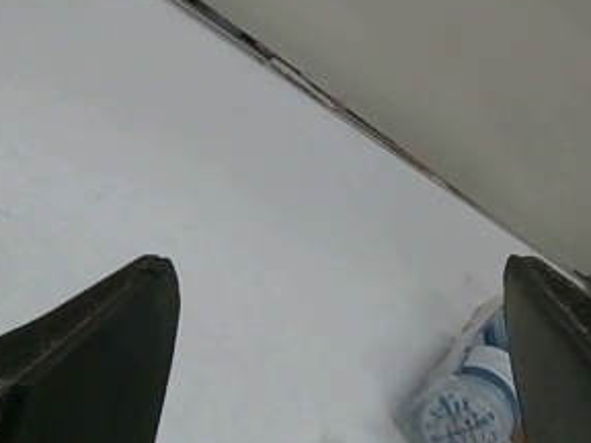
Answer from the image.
### camera to pixel (253, 431) distance pls
468 mm.

### I'd like to know which is nearer the camera: pixel (555, 431) or pixel (516, 64).
Pixel (555, 431).

### Is the gap between the camera and pixel (191, 370) smaller than 920 mm? Answer yes or no.
Yes.

